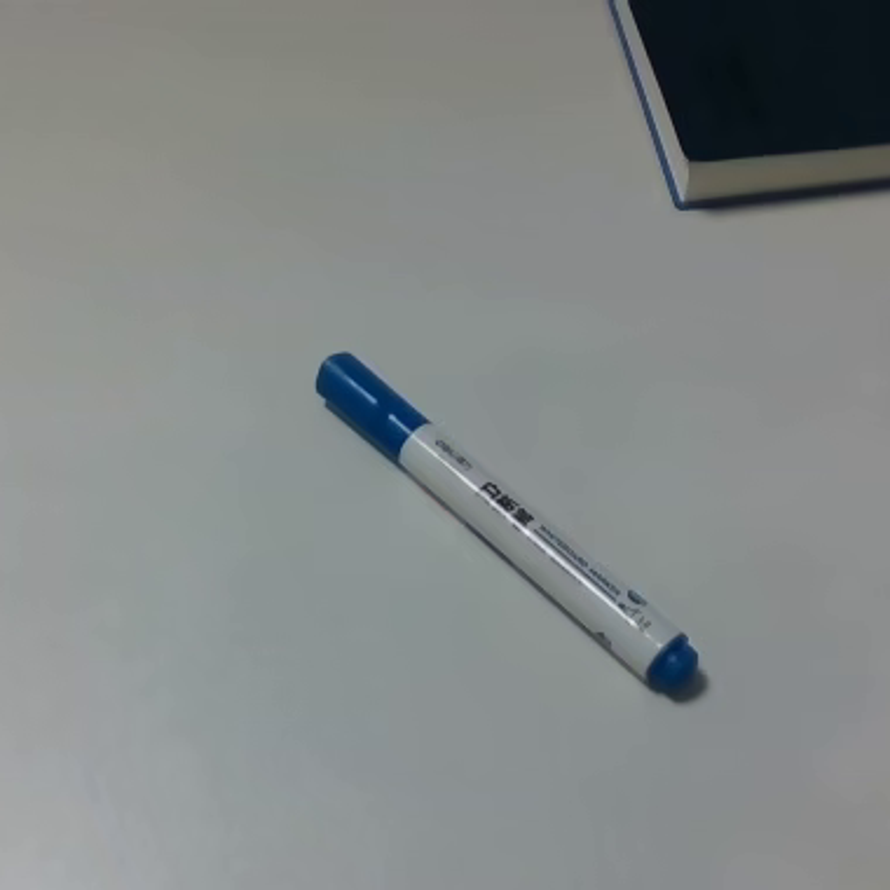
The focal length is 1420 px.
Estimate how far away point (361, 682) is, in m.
0.373
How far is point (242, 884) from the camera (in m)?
0.343
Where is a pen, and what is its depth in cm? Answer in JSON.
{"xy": [507, 523], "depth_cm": 38.4}
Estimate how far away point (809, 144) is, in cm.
46.5
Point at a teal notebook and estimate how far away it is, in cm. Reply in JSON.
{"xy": [881, 80], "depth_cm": 48.2}
